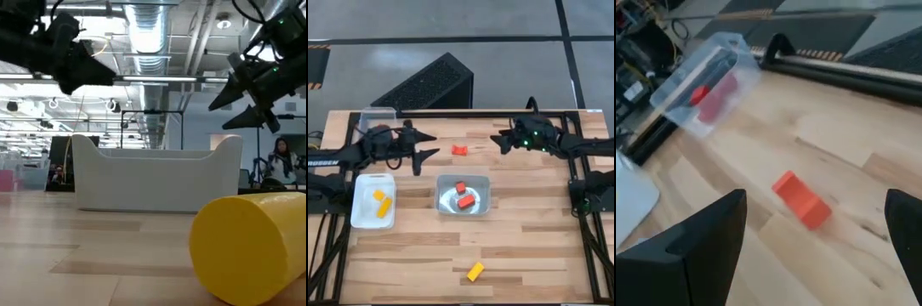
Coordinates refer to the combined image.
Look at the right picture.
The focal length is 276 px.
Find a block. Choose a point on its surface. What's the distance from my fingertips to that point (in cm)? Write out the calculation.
Where the fingertips would meet: pixel (818, 201), depth: about 10.9 cm
Block: pixel (800, 200), depth: about 30.0 cm
Ahead = object depth - fingertip depth = 30.0 - 10.9 = 19.1 cm
Right of the fingertips: about 0.0 cm
Down from the fingertips: about 3.1 cm
Straight-line distance = sqrt(ahead^2 + right^2 + down^2) = sqrt(19.1^2 + 0.0^2 + 3.1^2) = 19.3 cm
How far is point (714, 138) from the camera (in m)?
0.487
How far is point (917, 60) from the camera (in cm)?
73.9
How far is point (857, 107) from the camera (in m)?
0.357
